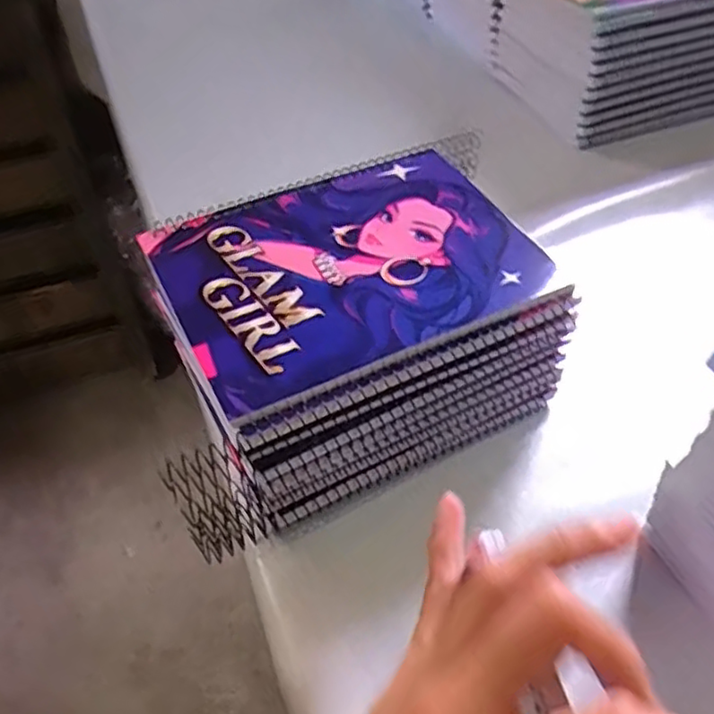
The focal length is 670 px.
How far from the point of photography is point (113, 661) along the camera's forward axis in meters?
1.041

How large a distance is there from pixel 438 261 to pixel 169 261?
148mm

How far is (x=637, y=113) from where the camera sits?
0.618 m

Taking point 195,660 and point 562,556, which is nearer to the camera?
point 562,556

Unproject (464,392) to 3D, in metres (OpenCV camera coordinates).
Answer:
(0.059, 0.019, 0.365)

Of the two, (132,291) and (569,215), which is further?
(132,291)

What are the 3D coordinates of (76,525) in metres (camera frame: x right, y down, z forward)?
(-0.525, 0.315, 1.271)

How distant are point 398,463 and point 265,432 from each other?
10.3cm

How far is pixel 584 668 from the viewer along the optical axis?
0.583 ft

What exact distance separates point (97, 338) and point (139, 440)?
0.228 metres

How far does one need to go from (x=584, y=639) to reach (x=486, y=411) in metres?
0.219

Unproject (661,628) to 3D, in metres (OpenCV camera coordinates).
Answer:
(0.153, 0.136, 0.336)

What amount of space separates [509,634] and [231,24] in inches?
36.51

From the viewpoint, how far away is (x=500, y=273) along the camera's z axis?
0.361 m

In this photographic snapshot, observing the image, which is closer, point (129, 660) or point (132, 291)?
point (129, 660)

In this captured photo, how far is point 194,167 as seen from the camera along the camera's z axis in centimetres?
115.5

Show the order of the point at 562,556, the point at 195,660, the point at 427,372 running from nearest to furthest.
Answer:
the point at 562,556 < the point at 427,372 < the point at 195,660

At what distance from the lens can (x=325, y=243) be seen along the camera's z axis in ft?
1.245

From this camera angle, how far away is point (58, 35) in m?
1.152

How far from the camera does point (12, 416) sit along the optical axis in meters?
1.428

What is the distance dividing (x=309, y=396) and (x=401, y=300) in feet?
0.242

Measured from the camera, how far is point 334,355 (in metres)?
0.320

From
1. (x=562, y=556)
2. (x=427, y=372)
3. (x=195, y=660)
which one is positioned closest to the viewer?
(x=562, y=556)
